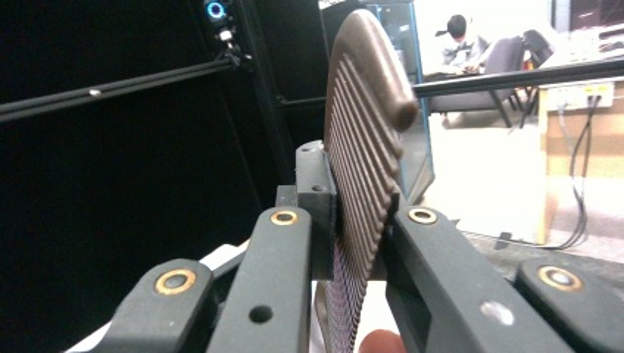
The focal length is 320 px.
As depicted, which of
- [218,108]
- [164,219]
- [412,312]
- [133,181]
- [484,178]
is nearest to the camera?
[412,312]

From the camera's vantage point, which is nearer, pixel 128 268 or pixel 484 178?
pixel 128 268

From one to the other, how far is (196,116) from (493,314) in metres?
1.32

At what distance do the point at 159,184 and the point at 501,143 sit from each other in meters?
2.53

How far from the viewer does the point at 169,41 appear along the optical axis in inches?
45.12

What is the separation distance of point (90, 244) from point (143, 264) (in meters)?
0.19

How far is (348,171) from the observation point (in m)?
0.09

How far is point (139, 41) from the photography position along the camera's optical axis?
1.07 meters

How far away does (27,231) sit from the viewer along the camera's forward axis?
0.94 metres

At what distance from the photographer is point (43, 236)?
3.185 feet

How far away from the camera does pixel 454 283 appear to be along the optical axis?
55mm

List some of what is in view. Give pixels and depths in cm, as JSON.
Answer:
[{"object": "ribbed brown comb", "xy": [364, 147], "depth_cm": 7.2}]

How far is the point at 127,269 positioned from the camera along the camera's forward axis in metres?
1.15

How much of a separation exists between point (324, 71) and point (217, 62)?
1.384ft

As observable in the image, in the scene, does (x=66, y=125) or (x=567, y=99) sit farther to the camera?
(x=567, y=99)

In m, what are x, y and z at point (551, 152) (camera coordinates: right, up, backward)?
(0.924, 0.093, -1.224)

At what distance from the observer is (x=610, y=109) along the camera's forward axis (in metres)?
1.06

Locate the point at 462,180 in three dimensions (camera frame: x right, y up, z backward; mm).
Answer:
(1016, -27, -2144)
